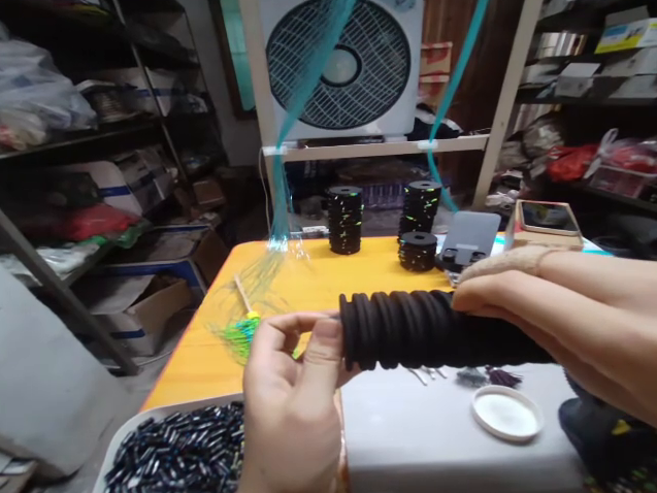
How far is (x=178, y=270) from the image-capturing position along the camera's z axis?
1205 mm

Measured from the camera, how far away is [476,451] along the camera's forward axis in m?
0.252

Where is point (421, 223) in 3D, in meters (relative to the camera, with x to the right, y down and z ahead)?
(0.164, -0.054, 0.588)

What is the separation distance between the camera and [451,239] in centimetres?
50.5

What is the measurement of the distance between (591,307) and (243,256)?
0.559 metres

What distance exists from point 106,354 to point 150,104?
4.566ft

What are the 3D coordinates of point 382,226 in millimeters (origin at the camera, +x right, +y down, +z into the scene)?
(145, -70, 888)

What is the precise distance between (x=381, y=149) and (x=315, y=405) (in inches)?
24.30

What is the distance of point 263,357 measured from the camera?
0.594 ft

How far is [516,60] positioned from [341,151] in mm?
342

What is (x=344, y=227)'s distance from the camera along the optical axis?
572 millimetres

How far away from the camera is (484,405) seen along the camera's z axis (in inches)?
10.99

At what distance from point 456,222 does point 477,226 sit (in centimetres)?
3.2

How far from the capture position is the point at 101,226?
0.996 metres

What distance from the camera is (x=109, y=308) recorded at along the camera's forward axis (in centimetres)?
101.9

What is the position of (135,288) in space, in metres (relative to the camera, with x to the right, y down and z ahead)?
(-0.677, 0.197, 1.131)

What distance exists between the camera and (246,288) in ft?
1.679
